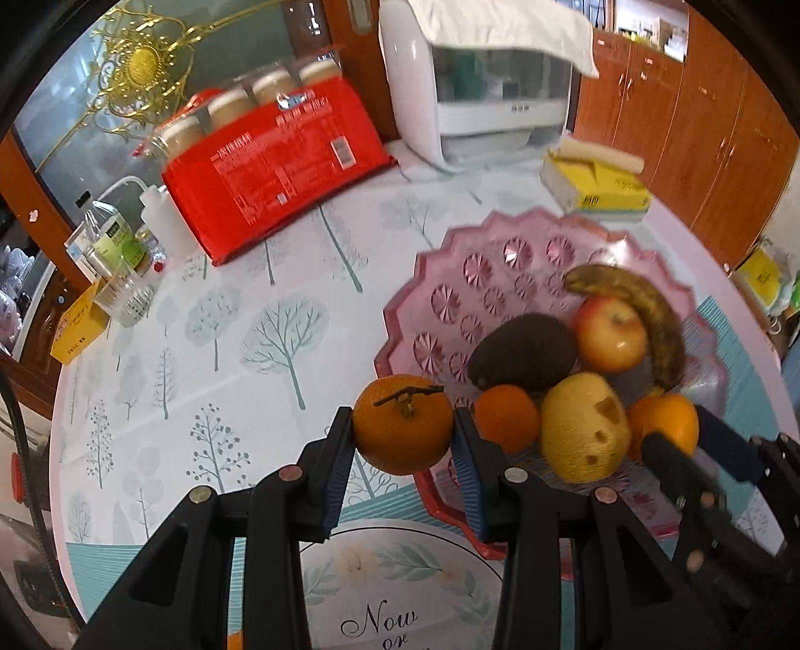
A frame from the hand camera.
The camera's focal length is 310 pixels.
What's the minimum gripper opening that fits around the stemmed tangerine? 3.5 cm
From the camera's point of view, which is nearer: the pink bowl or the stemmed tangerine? the stemmed tangerine
